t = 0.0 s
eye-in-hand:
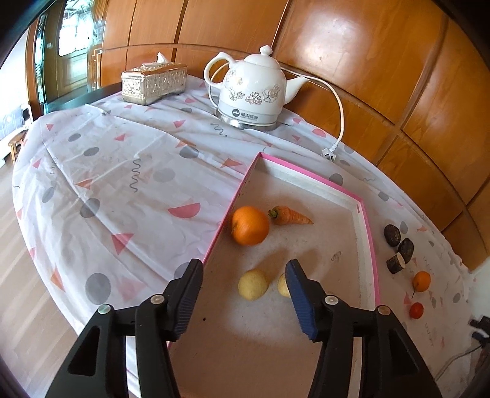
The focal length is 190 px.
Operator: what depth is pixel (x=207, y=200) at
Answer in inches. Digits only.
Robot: 8.9
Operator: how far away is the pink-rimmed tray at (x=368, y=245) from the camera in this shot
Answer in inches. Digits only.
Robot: 8.2
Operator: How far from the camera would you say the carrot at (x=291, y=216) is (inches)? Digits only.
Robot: 8.6
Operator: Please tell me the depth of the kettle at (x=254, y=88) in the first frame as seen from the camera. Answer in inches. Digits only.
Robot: 12.4
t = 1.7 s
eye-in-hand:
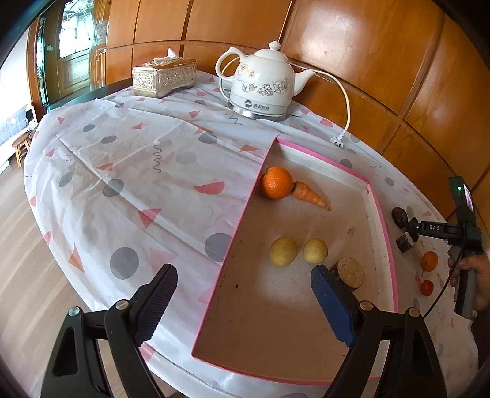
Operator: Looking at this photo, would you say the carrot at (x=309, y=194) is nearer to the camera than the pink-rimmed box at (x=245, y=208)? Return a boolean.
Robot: false
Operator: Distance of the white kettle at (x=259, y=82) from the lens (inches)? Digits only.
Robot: 12.9
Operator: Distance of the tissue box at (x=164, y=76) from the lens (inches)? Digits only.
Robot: 14.3
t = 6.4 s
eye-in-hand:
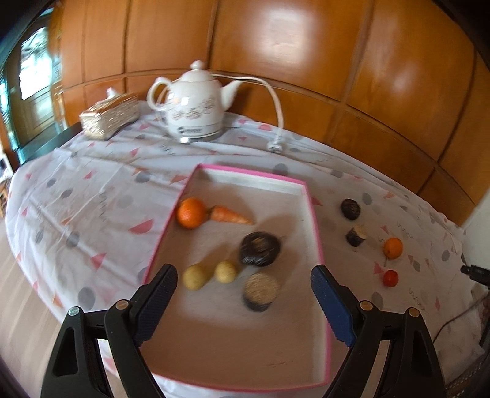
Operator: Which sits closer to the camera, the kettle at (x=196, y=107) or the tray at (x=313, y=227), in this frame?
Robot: tray
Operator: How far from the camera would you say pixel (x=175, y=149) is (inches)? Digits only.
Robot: 14.6
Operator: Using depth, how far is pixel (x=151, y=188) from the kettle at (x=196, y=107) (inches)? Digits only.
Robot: 8.1
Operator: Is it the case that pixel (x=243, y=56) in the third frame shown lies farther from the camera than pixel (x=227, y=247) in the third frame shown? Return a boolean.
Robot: true
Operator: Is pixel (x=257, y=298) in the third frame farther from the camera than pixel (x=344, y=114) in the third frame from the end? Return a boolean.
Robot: false
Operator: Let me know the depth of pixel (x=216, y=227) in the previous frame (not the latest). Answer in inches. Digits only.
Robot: 7.4
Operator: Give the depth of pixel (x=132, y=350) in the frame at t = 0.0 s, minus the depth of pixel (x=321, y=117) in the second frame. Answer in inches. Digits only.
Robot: -13.0
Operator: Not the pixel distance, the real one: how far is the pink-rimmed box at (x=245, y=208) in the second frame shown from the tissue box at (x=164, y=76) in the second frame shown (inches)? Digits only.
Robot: 17.8
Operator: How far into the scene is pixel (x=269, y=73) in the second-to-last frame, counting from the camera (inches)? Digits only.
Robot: 12.4
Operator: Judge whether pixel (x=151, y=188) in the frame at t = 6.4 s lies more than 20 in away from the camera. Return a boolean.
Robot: false
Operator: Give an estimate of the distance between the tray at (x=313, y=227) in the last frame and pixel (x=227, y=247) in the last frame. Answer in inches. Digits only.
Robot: 4.7
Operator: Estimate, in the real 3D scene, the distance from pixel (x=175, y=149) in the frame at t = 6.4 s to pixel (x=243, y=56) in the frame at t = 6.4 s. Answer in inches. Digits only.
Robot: 12.5
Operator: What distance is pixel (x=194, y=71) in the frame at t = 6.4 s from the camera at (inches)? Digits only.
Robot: 13.2
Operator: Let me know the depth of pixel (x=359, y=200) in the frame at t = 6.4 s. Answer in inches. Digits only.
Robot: 14.6
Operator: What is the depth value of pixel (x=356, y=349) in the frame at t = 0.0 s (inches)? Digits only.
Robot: 5.4
